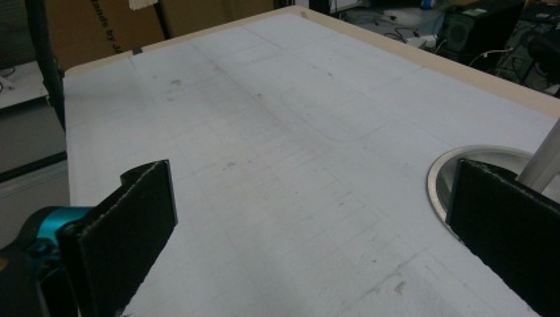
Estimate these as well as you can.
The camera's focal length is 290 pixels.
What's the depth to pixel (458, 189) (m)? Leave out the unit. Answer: 0.082
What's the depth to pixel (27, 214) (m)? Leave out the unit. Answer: 1.114
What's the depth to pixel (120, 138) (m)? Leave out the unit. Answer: 0.374
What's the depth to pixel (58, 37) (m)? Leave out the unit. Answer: 1.546
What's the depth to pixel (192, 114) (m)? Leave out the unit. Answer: 0.401
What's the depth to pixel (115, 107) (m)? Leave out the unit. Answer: 0.434
